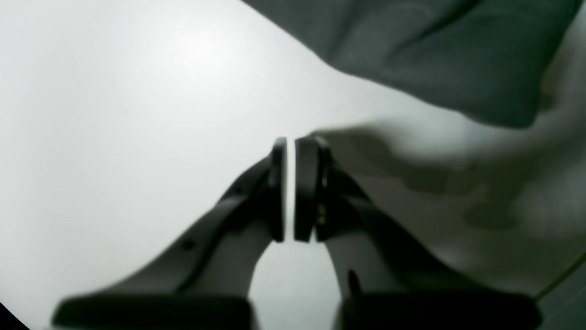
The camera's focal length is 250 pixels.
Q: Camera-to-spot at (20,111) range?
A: approx. 142 mm
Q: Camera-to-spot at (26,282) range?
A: approx. 231 mm
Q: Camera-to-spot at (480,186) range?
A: approx. 116 mm
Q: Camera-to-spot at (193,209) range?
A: approx. 151 mm
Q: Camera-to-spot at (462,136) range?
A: approx. 107 mm
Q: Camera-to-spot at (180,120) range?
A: approx. 127 mm
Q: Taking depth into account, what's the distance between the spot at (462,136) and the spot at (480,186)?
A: approx. 27 mm
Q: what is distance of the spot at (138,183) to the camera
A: approx. 151 mm
